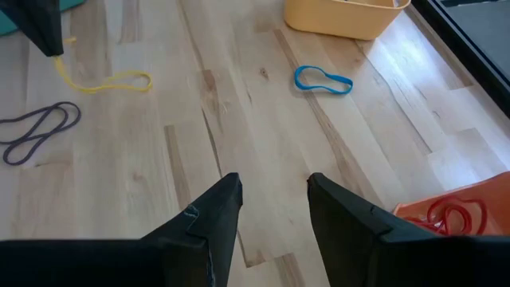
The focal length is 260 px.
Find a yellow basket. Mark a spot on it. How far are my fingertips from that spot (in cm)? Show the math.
Where the fingertips would meet: pixel (279, 185), depth: about 10.9 cm
Yellow basket: pixel (356, 19), depth: about 32.0 cm
Ahead = object depth - fingertip depth = 32.0 - 10.9 = 21.1 cm
Right of the fingertips: about 11.7 cm
Down from the fingertips: about -17.0 cm
Total distance = sqrt(ahead^2 + right^2 + down^2) = sqrt(21.1^2 + 11.7^2 + (-17.0)^2) = 29.5 cm
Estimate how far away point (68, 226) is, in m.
0.221
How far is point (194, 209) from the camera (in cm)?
7.2
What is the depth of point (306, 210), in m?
0.246
